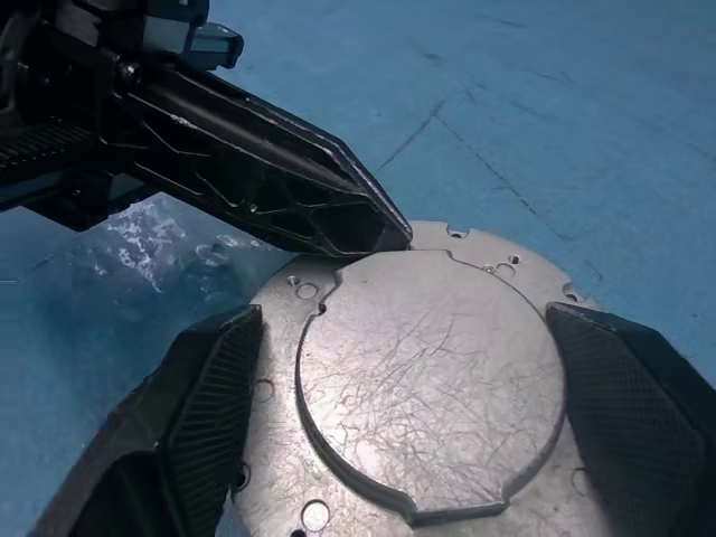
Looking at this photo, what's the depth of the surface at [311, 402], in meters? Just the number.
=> 0.08
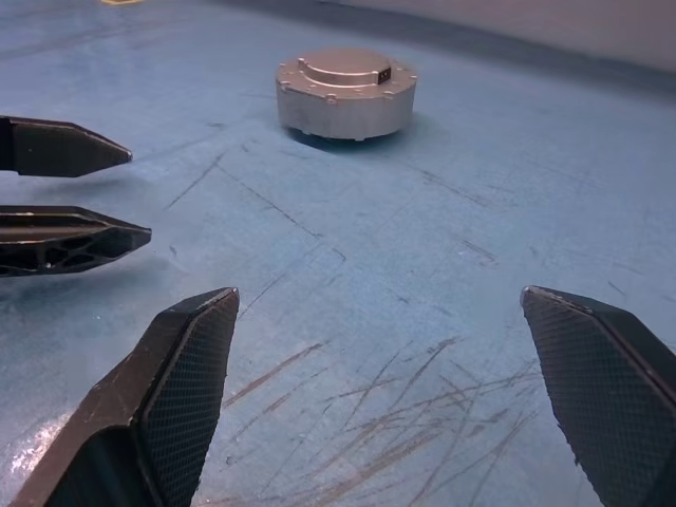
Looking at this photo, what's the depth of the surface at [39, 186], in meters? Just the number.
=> 0.23
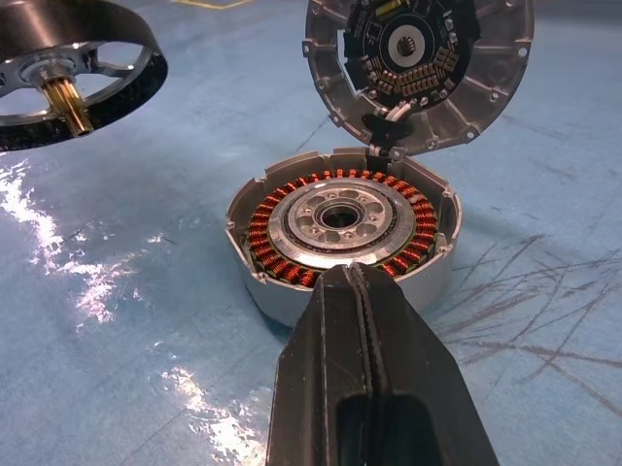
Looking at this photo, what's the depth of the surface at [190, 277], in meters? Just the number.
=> 0.18
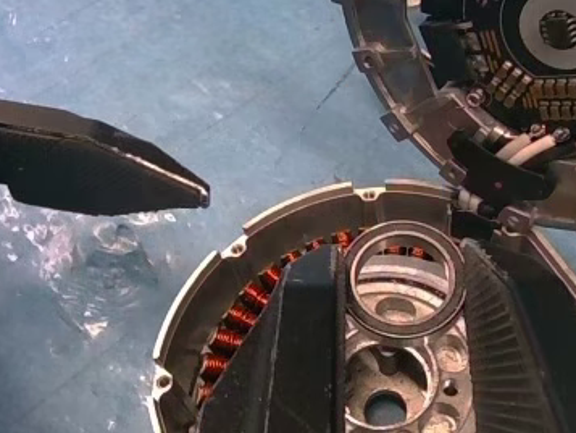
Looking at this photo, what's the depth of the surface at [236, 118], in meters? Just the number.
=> 0.22
